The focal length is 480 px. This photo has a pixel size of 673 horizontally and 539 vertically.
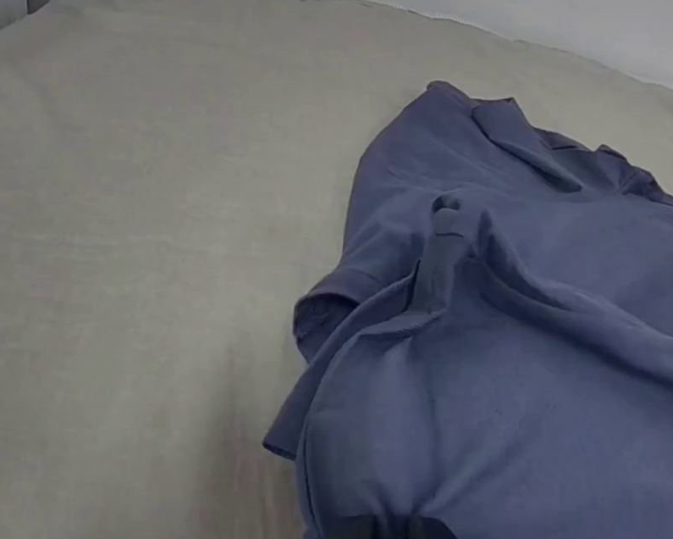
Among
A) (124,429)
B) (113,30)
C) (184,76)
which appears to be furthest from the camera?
(113,30)

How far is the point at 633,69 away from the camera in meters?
0.950

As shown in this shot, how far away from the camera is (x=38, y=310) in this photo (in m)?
0.213

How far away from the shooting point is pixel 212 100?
0.402 meters

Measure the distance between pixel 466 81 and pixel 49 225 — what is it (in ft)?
1.510

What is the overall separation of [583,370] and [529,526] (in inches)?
2.77

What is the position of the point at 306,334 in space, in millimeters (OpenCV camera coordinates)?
(-13, 26, 197)

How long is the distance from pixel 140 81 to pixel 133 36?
0.586 feet

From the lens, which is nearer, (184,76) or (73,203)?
(73,203)

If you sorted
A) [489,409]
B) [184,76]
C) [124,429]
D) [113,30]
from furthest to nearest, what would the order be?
[113,30]
[184,76]
[124,429]
[489,409]

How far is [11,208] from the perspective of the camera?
10.65 inches

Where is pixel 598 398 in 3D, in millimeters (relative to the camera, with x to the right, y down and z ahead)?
(100, 49, 162)

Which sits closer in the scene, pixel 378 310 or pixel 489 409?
pixel 489 409

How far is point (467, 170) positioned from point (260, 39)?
0.379 metres

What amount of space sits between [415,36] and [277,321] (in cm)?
60.2

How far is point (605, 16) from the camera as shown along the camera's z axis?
0.889 m

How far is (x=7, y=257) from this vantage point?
23.9 cm

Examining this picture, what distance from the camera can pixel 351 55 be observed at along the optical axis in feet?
1.774

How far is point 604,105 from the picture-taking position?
576mm

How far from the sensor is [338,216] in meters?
0.289

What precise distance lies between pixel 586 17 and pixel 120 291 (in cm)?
110.8

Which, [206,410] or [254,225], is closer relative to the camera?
[206,410]

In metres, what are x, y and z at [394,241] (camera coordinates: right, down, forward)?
(0.025, -0.012, 0.211)
